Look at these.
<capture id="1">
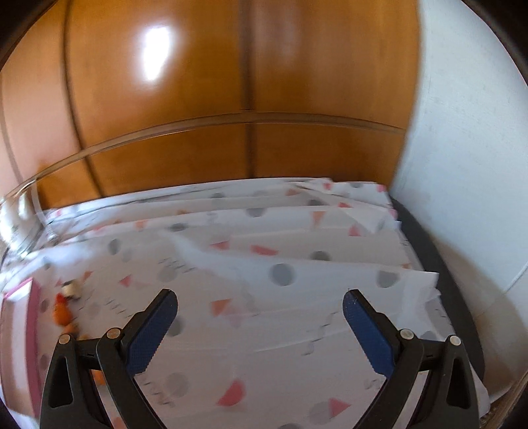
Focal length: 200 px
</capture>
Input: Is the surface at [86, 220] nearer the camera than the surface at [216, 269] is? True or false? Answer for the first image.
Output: False
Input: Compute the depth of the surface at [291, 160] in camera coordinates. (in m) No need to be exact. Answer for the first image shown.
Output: 0.41 m or so.
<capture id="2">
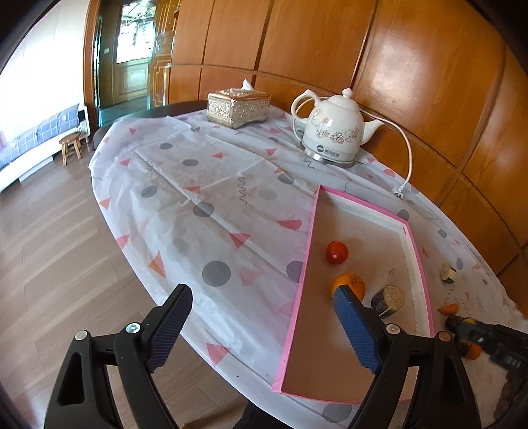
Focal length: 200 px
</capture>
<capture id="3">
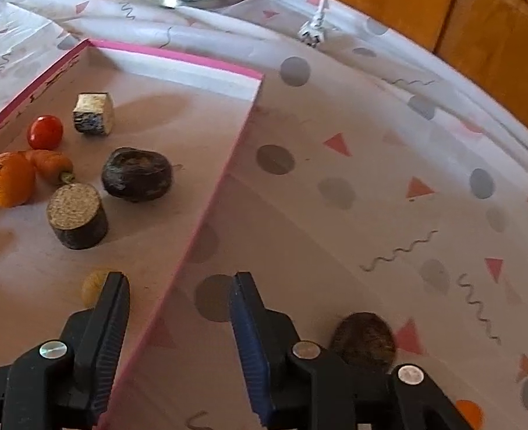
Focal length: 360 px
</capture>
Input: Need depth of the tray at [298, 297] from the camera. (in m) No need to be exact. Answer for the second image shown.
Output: Close to 0.18 m.
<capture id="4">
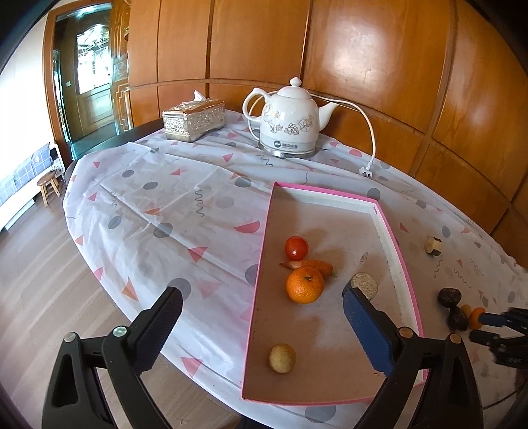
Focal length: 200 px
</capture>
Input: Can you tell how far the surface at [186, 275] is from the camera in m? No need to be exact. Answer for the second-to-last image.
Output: That's 0.21 m.
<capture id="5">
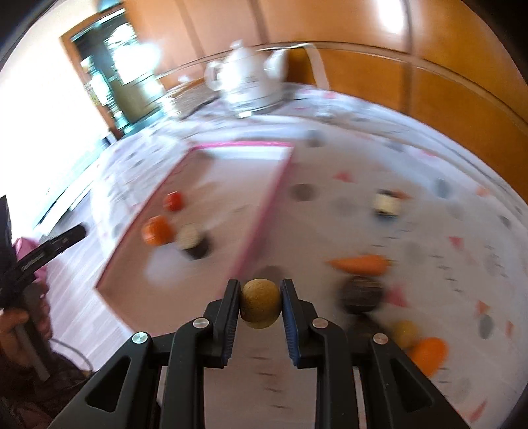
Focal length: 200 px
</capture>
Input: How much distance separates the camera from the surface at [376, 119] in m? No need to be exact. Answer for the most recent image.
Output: 0.31 m, roughly.
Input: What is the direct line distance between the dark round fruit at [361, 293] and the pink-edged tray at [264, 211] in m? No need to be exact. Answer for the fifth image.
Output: Best guess: 0.13 m.
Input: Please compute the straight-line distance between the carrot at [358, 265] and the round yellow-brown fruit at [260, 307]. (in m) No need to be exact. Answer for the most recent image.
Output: Around 0.12 m, point to point.
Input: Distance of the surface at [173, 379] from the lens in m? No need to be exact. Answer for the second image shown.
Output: About 0.50 m.
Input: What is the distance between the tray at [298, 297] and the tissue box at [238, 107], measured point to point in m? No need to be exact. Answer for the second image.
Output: Somewhere around 0.51 m.
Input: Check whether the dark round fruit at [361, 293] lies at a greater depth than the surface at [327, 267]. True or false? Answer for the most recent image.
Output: False
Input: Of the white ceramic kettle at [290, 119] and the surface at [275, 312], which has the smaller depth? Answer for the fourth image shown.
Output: The surface at [275, 312] is closer.
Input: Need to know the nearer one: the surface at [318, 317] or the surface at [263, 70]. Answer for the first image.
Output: The nearer one is the surface at [318, 317].
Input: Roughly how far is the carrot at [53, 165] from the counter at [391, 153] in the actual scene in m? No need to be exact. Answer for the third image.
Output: That's roughly 0.29 m.
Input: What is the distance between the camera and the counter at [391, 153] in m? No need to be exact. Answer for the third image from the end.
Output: About 0.32 m from the camera.
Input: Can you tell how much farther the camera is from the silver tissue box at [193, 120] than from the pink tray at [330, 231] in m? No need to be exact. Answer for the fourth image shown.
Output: 0.19 m farther.
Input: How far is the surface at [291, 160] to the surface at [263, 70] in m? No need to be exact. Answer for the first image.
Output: My estimate is 0.20 m.
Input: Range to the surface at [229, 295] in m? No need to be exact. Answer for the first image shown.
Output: 0.26 m, roughly.
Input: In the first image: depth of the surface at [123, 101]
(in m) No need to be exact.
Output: Its depth is about 0.27 m.
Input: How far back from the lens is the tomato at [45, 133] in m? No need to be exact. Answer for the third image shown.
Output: Approximately 0.23 m.
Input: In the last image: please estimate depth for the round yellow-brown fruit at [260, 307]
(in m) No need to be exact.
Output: I'd say 0.10 m.
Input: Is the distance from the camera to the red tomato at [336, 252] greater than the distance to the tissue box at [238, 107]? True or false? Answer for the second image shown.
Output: False
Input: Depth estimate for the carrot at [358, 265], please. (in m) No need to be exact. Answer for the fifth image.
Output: I'd estimate 0.18 m.
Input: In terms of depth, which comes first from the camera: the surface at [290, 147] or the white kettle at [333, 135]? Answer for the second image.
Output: The white kettle at [333, 135] is nearer.
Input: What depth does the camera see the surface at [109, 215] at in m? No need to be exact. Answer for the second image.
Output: 0.25 m or so.
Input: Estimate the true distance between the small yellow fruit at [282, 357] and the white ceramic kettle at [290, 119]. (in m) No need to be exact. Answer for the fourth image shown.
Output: Approximately 0.44 m.
